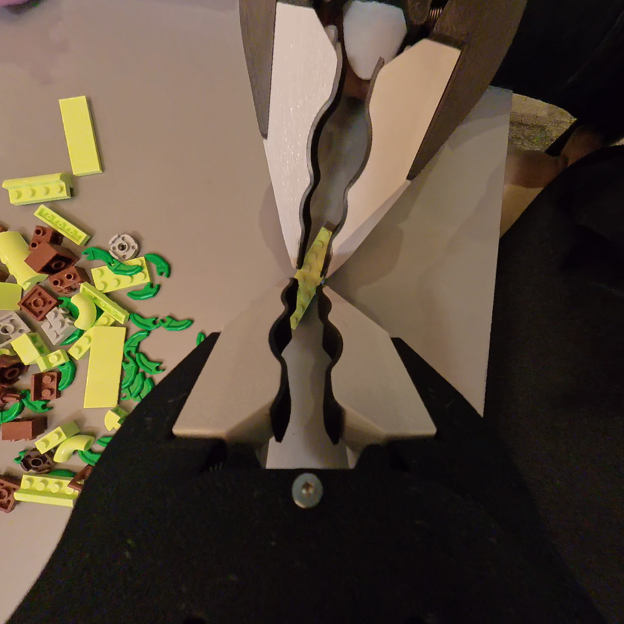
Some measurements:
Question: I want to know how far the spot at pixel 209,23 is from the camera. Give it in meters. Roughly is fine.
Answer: 0.17 m

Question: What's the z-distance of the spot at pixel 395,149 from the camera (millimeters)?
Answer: 105 mm

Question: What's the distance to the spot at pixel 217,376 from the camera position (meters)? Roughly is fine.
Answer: 0.08 m

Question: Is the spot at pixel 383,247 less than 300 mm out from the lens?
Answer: yes

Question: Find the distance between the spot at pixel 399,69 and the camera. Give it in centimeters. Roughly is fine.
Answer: 9 cm

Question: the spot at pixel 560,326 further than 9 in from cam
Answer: no

